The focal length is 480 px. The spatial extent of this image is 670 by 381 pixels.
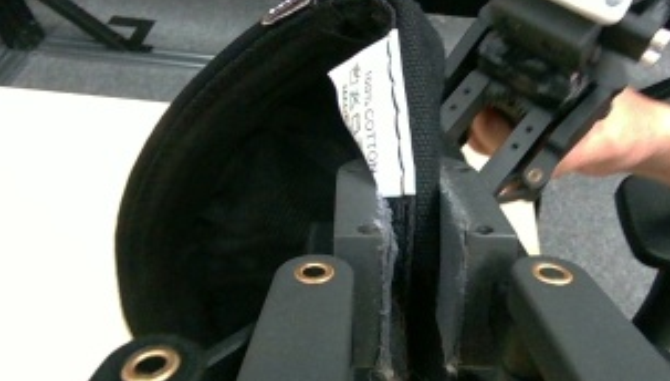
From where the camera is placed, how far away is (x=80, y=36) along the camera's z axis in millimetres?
1524

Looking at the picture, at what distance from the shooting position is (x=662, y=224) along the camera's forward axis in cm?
36.4

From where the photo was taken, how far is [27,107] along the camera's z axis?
1.472 ft

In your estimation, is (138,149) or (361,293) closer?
(361,293)

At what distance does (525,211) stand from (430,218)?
318 mm

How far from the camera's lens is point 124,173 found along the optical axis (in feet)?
1.33

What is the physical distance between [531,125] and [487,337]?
5.54 inches

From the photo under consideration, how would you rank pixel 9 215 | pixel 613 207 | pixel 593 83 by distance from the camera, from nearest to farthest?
pixel 593 83 → pixel 9 215 → pixel 613 207

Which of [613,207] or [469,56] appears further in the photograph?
[613,207]

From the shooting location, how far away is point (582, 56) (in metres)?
0.18

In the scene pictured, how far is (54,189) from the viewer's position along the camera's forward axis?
0.40m

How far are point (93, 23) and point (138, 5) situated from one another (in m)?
0.25

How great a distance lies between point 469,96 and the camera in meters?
0.22

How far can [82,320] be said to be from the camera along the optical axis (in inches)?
13.23

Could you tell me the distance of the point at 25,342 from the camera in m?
0.33

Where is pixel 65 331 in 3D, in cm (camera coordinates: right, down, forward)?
(-17.9, 9.3, 33.2)

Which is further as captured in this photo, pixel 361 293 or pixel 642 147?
pixel 642 147

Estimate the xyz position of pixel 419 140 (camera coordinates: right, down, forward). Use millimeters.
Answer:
(17, -10, 96)

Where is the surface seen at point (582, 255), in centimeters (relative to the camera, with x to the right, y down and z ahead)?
(57.3, 15.1, 108.6)

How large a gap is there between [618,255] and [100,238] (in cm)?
110.9

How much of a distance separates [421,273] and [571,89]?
143 mm

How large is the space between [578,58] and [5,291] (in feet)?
1.26

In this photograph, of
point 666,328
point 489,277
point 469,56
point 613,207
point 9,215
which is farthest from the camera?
point 613,207
